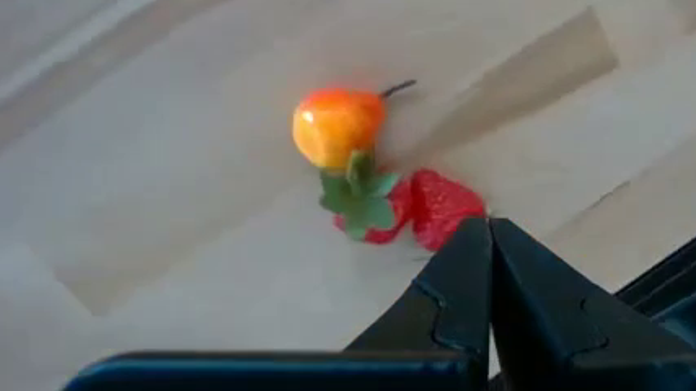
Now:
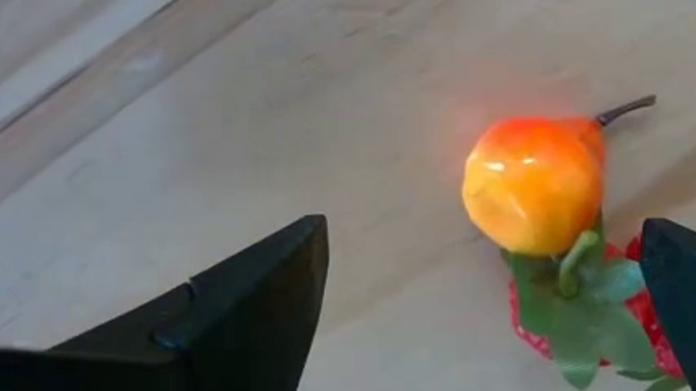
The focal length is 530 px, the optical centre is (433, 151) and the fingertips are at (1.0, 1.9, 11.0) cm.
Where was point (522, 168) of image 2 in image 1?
[320, 116]
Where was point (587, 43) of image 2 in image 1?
[371, 48]
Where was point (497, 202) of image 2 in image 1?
[308, 136]
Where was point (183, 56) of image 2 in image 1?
[125, 56]
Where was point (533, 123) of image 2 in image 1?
[334, 92]
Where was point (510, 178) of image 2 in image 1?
[315, 121]
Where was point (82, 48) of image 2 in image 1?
[63, 49]
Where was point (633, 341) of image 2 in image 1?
[391, 219]
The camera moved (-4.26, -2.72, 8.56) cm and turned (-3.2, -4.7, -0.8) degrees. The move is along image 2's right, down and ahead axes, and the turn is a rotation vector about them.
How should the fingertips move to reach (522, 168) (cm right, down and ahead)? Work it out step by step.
Same point in image 1: (320, 116)
Lens distortion: small
Corrected for the turn = (320, 116) rotated by (3.2, 4.7, 0.8) degrees = (365, 86)
Shift in x = 365 − 522 = -157 px
Pixels from centre = 365 − 433 = -68 px
Depth = (focal length × move right − pixels from centre × move ahead) ÷ shift = (530 × (-4.26) − (-68) × 8.56) ÷ (-157) = (-2257.8 − (-582.08)) ÷ (-157) = -1675.72 ÷ (-157) = 10.7 cm
Right of the camera = (x − centre x) × depth ÷ focal length = (522 − 433) × 10.7 ÷ 530 = 1.8 cm
Down from the camera = (y − centre y) × depth ÷ focal length = (168 − 151) × 10.7 ÷ 530 = 0.3 cm
Offset = (right, down, depth) − fingertips = (1.8, 0.3, 10.7) − (1.0, 1.9, 11.0) = (0.8, -1.6, -0.3) cm
Between the fingers? maybe
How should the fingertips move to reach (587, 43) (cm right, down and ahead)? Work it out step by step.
Same point in image 1: (371, 48)
Lens distortion: small
Corrected for the turn = (371, 48) rotated by (3.2, 4.7, 0.8) degrees = (416, 17)
Shift in x = 416 − 587 = -171 px
Pixels from centre = 416 − 433 = -17 px
Depth = (focal length × move right − pixels from centre × move ahead) ÷ shift = (530 × (-4.26) − (-17) × 8.56) ÷ (-171) = (-2257.8 − (-145.52)) ÷ (-171) = -2112.28 ÷ (-171) = 12.4 cm
Right of the camera = (x − centre x) × depth ÷ focal length = (587 − 433) × 12.4 ÷ 530 = 3.6 cm
Down from the camera = (y − centre y) × depth ÷ focal length = (43 − 151) × 12.4 ÷ 530 = -2.5 cm
Offset = (right, down, depth) − fingertips = (3.6, -2.5, 12.4) − (1.0, 1.9, 11.0) = (2.6, -4.4, 1.4) cm
Between the fingers? no
